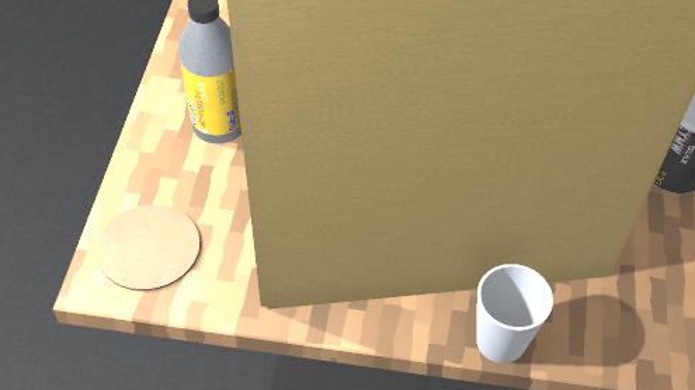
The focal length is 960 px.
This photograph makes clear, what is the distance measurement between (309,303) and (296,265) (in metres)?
0.07

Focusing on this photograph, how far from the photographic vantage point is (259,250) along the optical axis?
0.88 meters

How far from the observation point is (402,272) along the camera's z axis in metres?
0.93

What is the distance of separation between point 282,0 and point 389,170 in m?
0.21

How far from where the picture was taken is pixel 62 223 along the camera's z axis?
1.80 metres

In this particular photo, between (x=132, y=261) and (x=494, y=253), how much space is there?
1.192 ft

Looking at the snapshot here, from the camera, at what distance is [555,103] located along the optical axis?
29.56 inches

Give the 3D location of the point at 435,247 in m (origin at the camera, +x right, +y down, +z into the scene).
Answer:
(0.083, 0.050, 0.902)

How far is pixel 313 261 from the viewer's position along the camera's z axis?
89.7cm

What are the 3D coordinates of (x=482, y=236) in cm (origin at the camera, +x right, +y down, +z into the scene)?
(12.6, 3.9, 89.6)

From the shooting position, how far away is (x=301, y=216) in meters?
0.84

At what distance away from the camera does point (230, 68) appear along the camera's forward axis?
1.00 m

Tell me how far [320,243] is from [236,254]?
0.15m

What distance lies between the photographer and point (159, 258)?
3.237 feet
